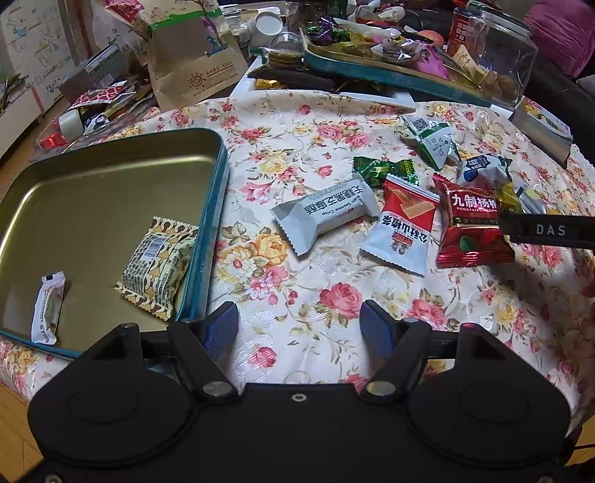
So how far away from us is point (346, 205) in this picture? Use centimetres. Around 18.5 cm.
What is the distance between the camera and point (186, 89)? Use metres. Approximately 0.288 m.
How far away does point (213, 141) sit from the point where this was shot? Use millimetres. 229 mm or so.
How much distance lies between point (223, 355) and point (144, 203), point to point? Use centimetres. Estimated: 15.3 cm.
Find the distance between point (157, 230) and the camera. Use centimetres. Somewhere near 18.6 cm.
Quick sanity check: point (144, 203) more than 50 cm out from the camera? No
